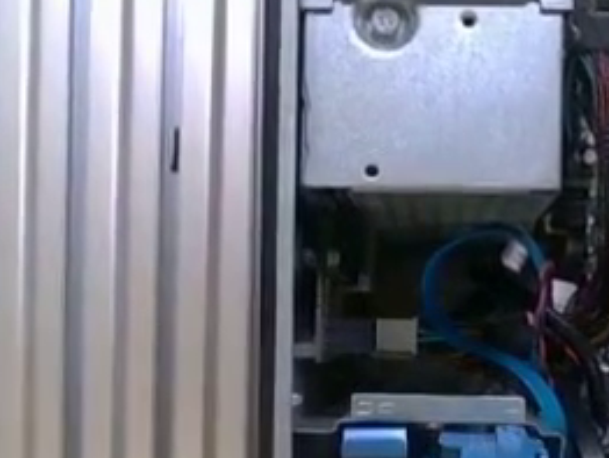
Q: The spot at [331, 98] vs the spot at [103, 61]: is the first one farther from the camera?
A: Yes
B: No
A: B
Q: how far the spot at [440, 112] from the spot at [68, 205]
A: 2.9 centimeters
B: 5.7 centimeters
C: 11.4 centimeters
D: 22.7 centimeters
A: D
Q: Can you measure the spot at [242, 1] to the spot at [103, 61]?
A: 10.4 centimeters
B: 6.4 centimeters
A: B
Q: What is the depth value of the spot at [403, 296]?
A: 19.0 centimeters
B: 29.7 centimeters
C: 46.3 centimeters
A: B
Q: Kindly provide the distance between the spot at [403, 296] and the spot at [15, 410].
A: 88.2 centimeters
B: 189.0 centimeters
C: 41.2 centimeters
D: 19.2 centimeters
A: D
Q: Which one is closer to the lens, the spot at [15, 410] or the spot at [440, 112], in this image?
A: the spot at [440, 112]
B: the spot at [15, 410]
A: A
